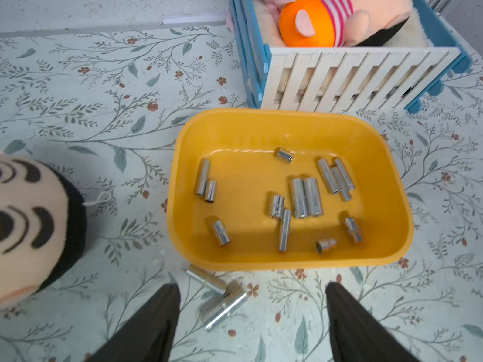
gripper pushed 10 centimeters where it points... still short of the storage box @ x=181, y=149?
Yes
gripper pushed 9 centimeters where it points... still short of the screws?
Yes
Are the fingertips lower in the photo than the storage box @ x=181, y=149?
Yes
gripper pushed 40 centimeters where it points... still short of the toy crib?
No
